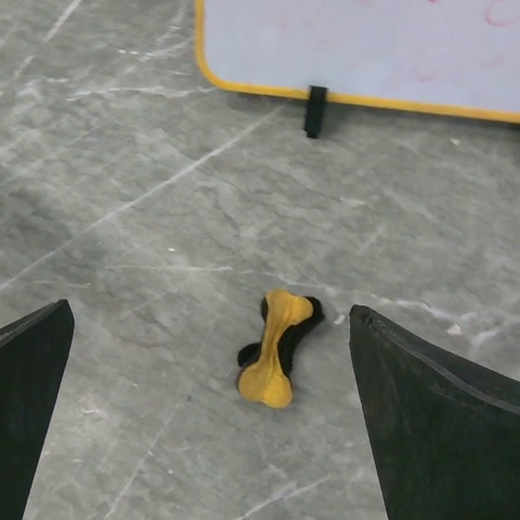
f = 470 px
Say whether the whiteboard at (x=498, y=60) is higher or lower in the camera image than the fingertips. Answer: higher
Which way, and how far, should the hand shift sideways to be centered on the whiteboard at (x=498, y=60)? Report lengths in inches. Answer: 7 inches to the right
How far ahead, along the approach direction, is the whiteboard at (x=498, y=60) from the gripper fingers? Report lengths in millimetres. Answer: about 204 millimetres
